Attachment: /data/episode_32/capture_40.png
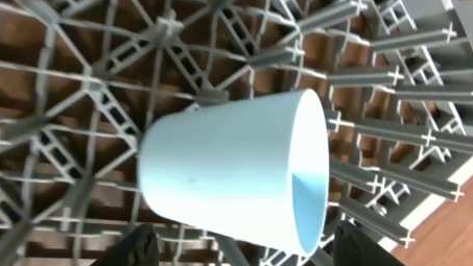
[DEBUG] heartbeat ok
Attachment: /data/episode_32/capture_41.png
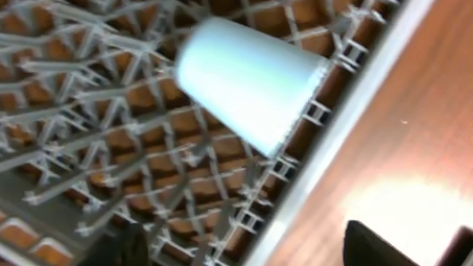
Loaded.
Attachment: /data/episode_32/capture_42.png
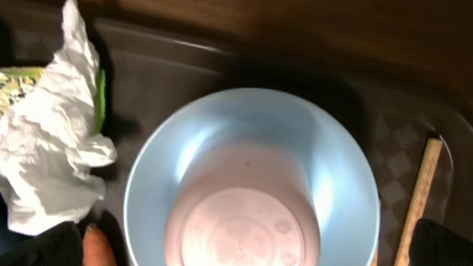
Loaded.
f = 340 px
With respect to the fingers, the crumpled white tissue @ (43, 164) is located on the left.
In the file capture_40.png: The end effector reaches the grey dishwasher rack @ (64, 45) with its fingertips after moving twelve centimetres to the left, two centimetres up and seventeen centimetres forward.
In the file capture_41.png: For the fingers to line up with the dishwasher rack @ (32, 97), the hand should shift twenty-three centimetres to the left.
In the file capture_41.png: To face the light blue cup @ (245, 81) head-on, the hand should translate zero centimetres to the right and one centimetre up.
